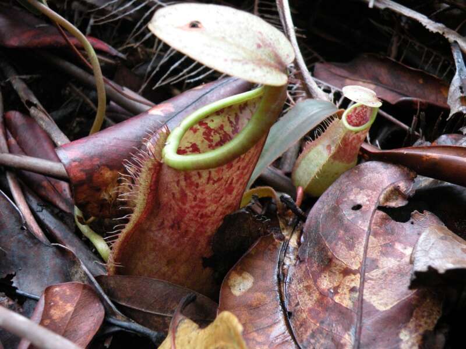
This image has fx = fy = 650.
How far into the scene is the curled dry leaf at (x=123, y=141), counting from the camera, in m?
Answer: ~0.216 m
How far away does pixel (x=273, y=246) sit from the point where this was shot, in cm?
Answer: ~20.0 cm
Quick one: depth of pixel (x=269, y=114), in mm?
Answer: ~176 mm
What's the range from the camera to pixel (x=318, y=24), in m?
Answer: ~0.301 m
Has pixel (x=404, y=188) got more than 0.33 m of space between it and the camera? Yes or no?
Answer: No
